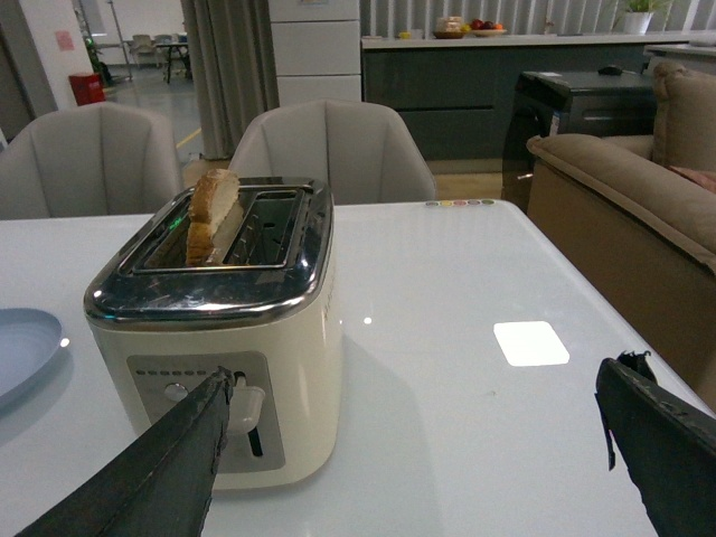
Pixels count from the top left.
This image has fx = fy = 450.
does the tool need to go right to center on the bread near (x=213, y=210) no
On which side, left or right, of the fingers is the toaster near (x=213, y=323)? left
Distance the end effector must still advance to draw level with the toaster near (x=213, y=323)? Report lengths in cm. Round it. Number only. 13
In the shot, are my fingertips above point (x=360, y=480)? yes
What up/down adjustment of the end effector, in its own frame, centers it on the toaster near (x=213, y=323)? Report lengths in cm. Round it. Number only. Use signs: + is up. -8
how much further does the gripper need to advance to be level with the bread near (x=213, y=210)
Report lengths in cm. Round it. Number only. 23
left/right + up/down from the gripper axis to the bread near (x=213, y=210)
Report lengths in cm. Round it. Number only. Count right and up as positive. -12, -5
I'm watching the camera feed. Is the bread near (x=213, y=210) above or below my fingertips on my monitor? above
